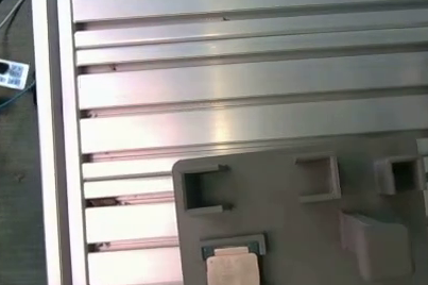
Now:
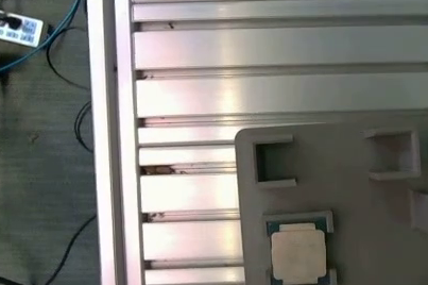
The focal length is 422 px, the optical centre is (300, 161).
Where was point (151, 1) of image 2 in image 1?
[94, 46]
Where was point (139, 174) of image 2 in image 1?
[84, 207]
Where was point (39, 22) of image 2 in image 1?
[26, 66]
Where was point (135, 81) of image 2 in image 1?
[79, 120]
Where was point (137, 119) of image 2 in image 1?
[82, 155]
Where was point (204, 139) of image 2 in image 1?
[147, 171]
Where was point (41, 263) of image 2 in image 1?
out of view
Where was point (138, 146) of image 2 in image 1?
[83, 180]
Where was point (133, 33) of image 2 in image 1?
[77, 76]
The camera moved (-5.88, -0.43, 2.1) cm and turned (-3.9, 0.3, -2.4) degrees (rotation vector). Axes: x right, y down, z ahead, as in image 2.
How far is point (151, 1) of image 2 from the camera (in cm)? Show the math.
Match in image 1: (94, 46)
Lens distortion: small
With the camera's turn undone = (94, 46) rotated by (3.9, -0.3, 2.4) degrees = (92, 5)
Disparity in x = 92 − 151 = -59 px
Pixels from centre = 92 − 300 = -208 px
Depth = (focal length × move right − pixels from centre × move ahead) / disparity = (422 × (-5.88) − (-208) × 2.1) / (-59) = (-2481.36 − (-436.8)) / (-59) = -2044.56 / (-59) = 34.7 cm
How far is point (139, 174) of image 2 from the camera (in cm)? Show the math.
Match in image 1: (84, 207)
Lens distortion: small
With the camera's turn undone = (84, 207) rotated by (3.9, -0.3, 2.4) degrees = (81, 169)
Disparity in x = 81 − 139 = -58 px
Pixels from centre = 81 − 300 = -219 px
Depth = (focal length × move right − pixels from centre × move ahead) / disparity = (422 × (-5.88) − (-219) × 2.1) / (-58) = (-2481.36 − (-459.9)) / (-58) = -2021.46 / (-58) = 34.9 cm
